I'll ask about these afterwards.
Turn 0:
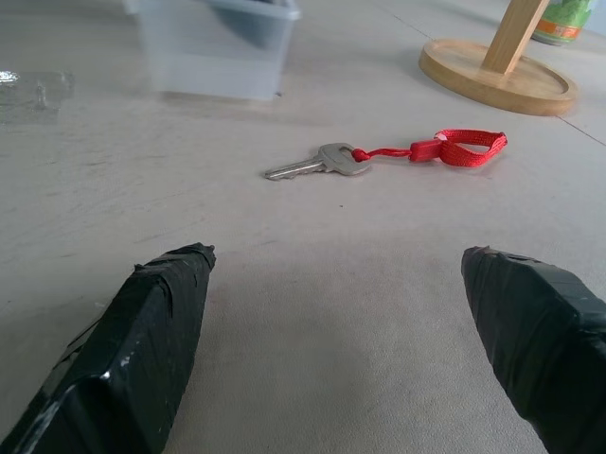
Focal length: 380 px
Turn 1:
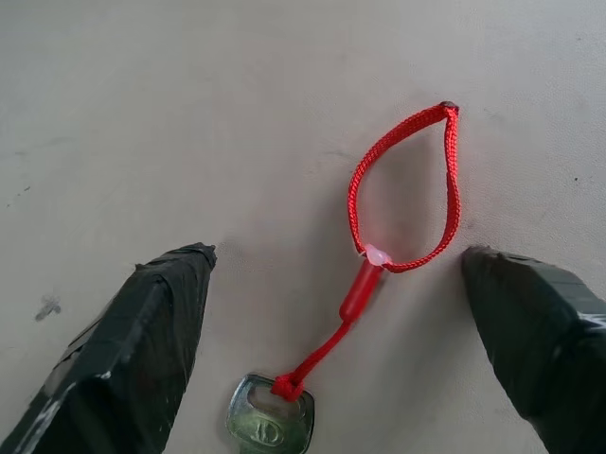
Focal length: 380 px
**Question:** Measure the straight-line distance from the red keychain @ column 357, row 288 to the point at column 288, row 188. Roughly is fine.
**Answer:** 4 cm

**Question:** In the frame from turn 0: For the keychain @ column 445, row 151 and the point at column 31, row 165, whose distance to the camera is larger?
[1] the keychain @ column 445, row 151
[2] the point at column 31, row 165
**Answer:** [1]

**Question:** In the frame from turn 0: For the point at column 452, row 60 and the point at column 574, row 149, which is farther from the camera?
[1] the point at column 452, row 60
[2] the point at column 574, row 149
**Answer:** [1]

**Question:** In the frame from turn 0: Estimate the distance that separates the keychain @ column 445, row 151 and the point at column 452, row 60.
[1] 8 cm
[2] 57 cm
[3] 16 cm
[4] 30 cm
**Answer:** [3]

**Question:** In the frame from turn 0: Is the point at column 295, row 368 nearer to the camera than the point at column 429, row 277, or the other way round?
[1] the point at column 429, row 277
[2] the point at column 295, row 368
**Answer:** [2]

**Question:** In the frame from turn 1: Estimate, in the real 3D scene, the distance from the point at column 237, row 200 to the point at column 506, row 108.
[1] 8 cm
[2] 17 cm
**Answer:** [1]

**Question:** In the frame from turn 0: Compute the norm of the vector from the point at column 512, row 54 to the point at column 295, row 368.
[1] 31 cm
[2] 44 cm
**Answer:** [1]

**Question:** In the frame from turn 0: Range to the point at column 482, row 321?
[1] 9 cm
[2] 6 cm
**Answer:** [1]

